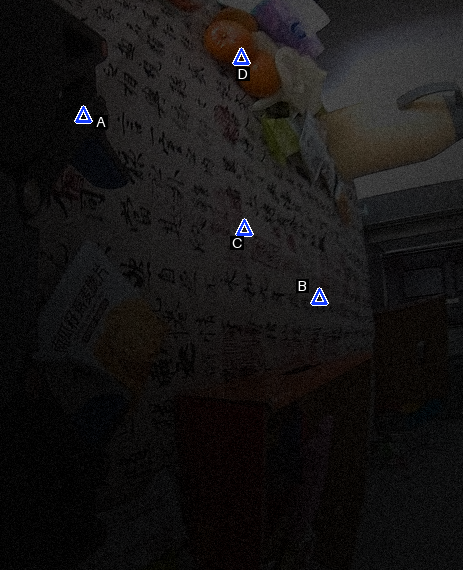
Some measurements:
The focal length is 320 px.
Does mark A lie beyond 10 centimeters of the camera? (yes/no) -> No
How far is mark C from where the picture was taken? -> 27.9 centimeters
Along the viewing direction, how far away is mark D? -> 27.6 centimeters
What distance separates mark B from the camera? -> 39.8 centimeters
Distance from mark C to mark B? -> 16.8 centimeters
